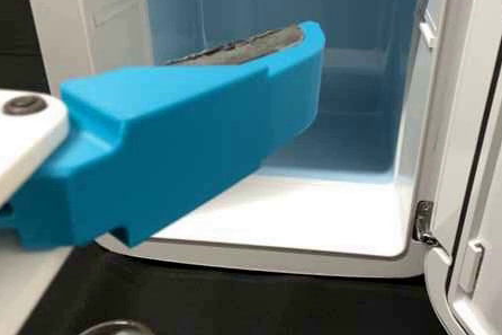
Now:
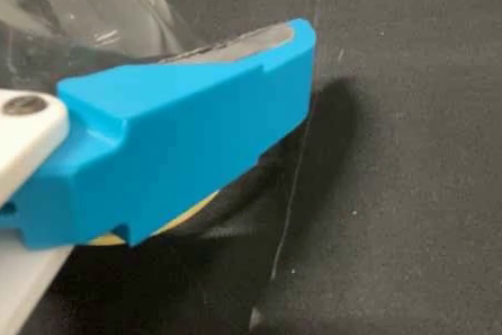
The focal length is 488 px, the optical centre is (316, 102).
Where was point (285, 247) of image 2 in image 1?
out of view
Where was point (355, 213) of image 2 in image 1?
out of view
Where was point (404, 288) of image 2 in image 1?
out of view
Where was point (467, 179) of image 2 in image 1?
out of view
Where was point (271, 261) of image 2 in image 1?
out of view
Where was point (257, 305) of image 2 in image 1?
out of view
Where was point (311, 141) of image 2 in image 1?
out of view
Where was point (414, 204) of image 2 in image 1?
out of view
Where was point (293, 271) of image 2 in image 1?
out of view
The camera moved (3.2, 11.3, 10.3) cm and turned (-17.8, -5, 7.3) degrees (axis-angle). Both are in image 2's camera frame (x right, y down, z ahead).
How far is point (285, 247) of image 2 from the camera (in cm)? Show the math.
In image 1: out of view, so can't triangulate
Estimated depth ≈ 15.2 cm
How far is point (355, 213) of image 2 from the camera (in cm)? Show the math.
In image 1: out of view, so can't triangulate
Estimated depth ≈ 15.7 cm
